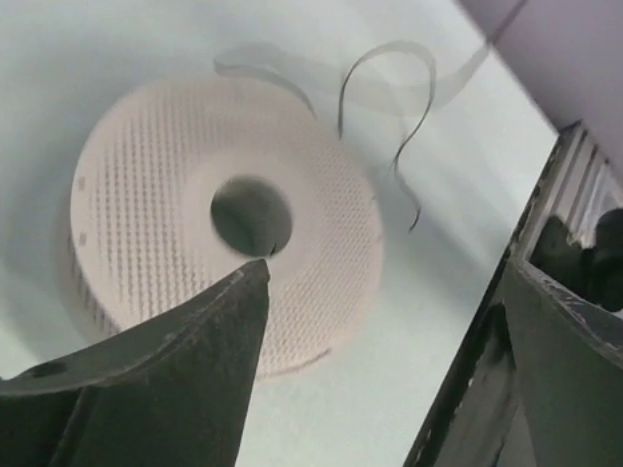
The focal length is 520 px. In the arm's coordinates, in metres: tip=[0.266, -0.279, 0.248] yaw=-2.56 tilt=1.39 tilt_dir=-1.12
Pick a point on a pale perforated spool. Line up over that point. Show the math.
Pale perforated spool: at (142, 246)
Going straight down, the gripper lands at: (156, 372)
Gap right in the picture ~ -0.036 m
Gap up in the picture ~ 0.053 m
Picture right, in the arm's axes = (cos(yaw), sin(yaw)) = (cos(-2.56), sin(-2.56)) = (-0.836, -0.549)
Picture up, in the arm's axes = (-sin(yaw), cos(yaw)) = (0.549, -0.836)
Move = gap right * picture right + gap up * picture up = -0.036 * (-0.836, -0.549) + 0.053 * (0.549, -0.836) = (0.059, -0.025) m
Target = tip + move = (0.266, -0.279) + (0.059, -0.025) = (0.325, -0.304) m
Distance to move = sqrt(0.059**2 + (-0.025)**2) = 0.064 m
Lined up before the move (within 0.02 m)? 0.064 >= 0.02, so no
